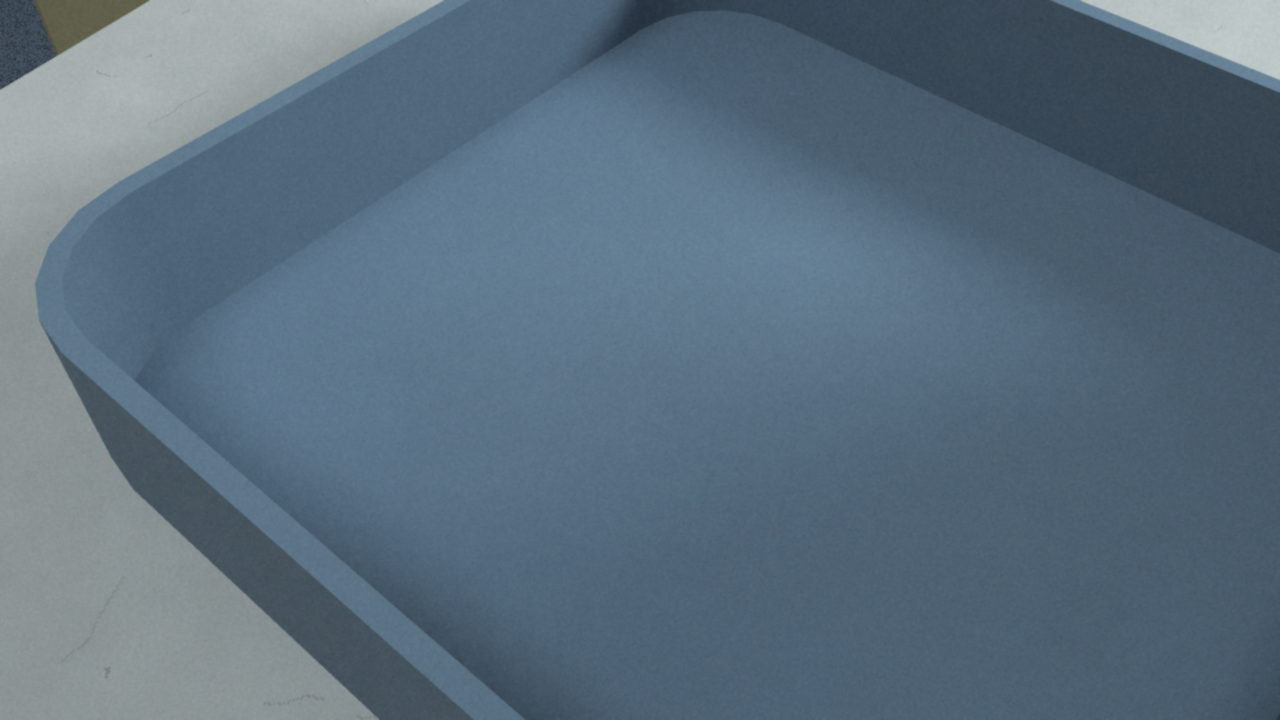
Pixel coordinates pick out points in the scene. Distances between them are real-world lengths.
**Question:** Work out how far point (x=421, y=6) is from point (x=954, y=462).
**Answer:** About 28.6 cm.

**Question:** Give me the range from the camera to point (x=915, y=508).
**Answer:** About 31.8 cm.

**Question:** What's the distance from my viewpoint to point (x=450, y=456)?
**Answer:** Maybe 32.9 cm.

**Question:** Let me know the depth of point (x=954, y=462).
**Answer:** Close to 32.8 cm.

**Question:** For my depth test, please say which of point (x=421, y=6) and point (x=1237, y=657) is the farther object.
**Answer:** Looks like point (x=421, y=6).

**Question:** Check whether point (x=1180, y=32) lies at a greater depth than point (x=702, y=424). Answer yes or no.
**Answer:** Yes

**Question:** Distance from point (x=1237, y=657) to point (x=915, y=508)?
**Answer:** It comes to 8.3 cm.

